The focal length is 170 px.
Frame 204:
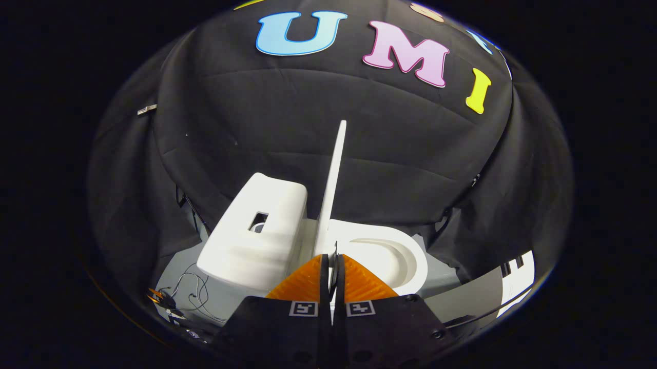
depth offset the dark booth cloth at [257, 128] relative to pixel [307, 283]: 19.1 in
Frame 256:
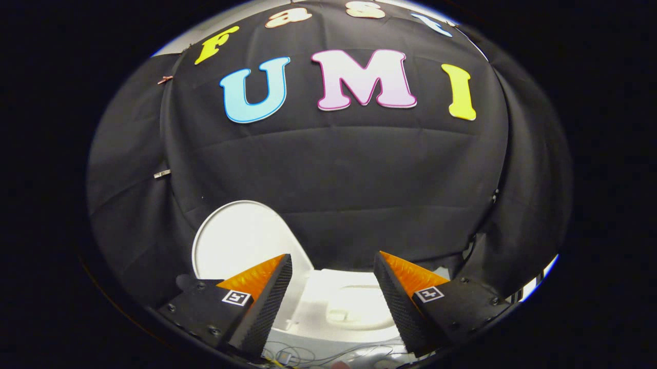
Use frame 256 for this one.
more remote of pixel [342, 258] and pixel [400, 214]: pixel [342, 258]
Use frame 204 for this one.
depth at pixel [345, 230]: 25.4 in
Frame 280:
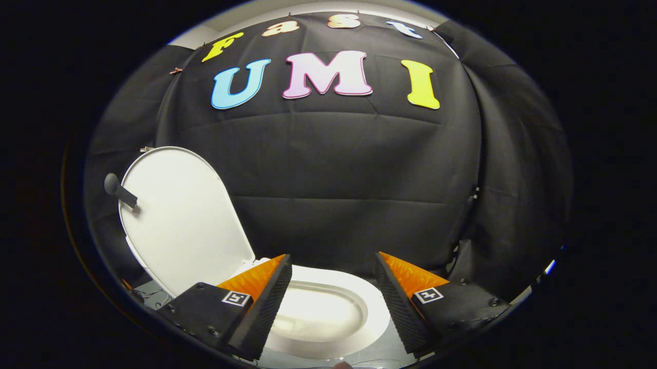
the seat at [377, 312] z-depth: 11.0 in
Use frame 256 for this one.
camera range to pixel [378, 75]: 17.5 in
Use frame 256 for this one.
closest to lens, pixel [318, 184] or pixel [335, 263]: pixel [318, 184]
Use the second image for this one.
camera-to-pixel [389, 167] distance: 24.2 in
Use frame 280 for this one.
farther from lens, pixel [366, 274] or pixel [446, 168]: pixel [366, 274]
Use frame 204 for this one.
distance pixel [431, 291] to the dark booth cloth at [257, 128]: 60.3 in
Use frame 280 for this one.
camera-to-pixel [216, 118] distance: 23.0 in
